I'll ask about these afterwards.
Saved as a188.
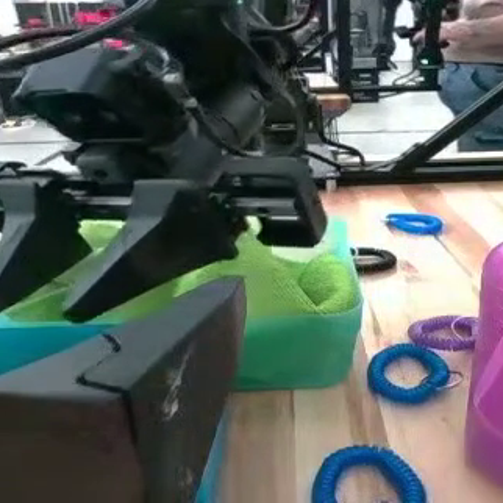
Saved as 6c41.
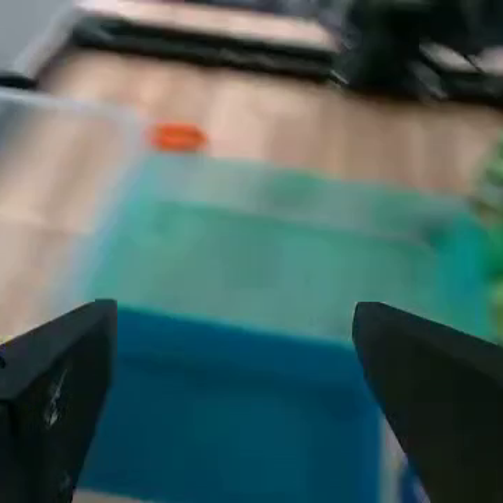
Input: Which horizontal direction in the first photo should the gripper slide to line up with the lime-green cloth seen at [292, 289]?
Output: left
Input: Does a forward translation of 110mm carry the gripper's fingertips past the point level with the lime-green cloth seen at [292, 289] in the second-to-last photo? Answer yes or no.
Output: no
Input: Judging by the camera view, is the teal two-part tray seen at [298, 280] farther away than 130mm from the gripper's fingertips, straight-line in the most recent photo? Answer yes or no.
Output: yes
